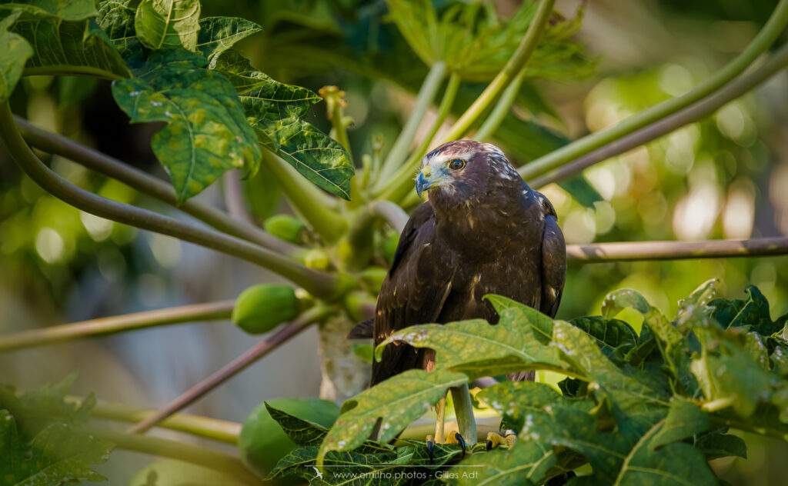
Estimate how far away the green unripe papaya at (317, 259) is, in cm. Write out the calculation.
Edges: (303, 259), (330, 259)
True size ≈ 2.2 cm
Apparent size = 330 − 303 = 27 px
Focal length ≈ 9160 px
Depth = focal length × true size ÷ apparent size = 9160 × 2.2 ÷ 27 = 746.4 cm
